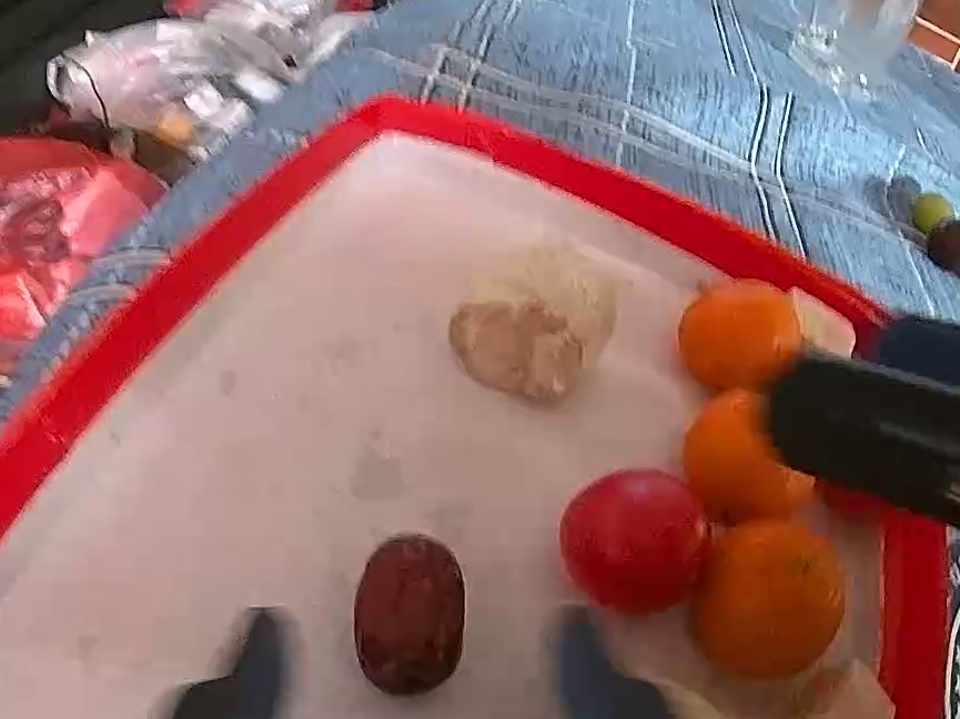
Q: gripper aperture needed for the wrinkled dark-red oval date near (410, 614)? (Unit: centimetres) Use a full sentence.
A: To grasp the wrinkled dark-red oval date near (410, 614), the gripper must open about 2.1 centimetres.
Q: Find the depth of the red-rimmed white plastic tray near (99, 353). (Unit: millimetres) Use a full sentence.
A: The red-rimmed white plastic tray near (99, 353) appears at a camera distance of 135 millimetres.
